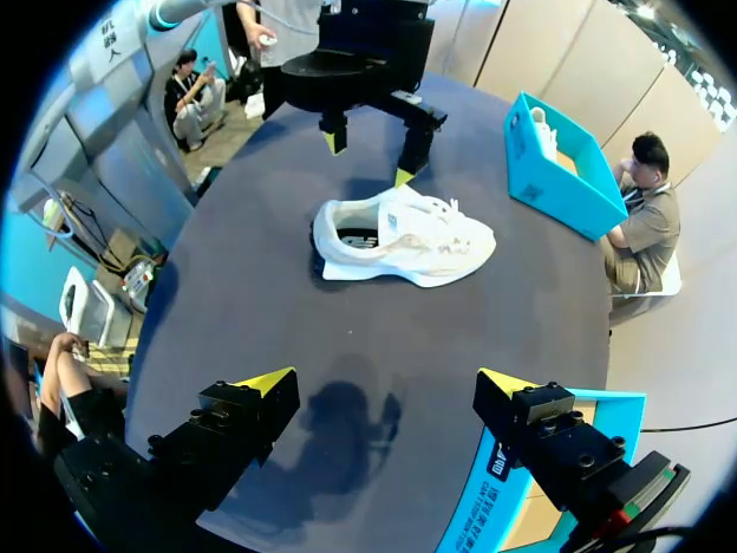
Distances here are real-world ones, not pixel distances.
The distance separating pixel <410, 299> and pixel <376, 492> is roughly 312mm.
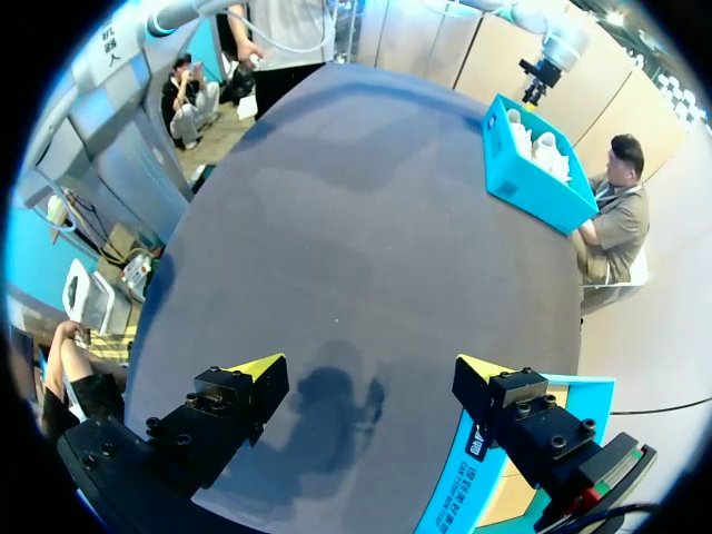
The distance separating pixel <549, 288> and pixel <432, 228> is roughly 317mm.
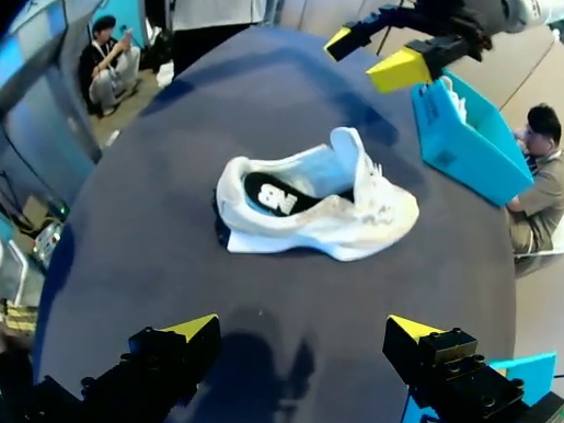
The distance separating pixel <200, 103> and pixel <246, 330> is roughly 445mm.
